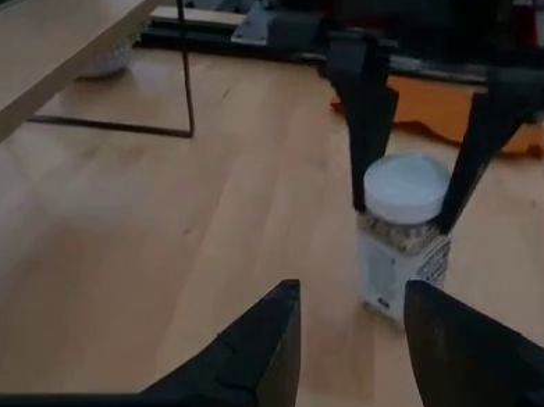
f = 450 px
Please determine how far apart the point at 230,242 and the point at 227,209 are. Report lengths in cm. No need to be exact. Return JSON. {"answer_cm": 4}
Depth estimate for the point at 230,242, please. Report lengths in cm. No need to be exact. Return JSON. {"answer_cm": 35}
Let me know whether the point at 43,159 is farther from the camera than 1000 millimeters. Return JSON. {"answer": false}
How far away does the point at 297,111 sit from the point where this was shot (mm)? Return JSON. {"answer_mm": 521}
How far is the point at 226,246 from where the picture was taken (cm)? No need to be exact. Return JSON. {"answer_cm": 35}
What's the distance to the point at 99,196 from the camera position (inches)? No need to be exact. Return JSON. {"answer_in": 15}
